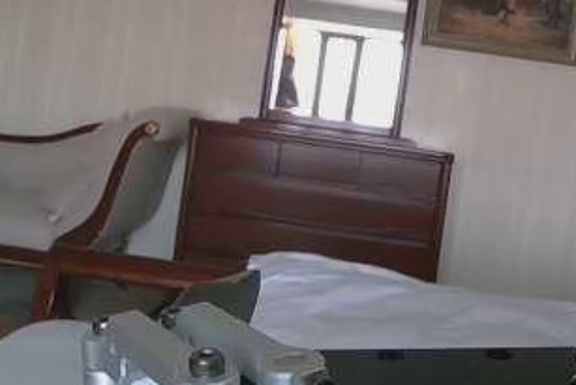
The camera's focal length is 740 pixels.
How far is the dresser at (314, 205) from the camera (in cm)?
311.6
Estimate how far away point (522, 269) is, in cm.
359.8
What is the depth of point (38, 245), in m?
2.847
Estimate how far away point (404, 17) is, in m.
3.557
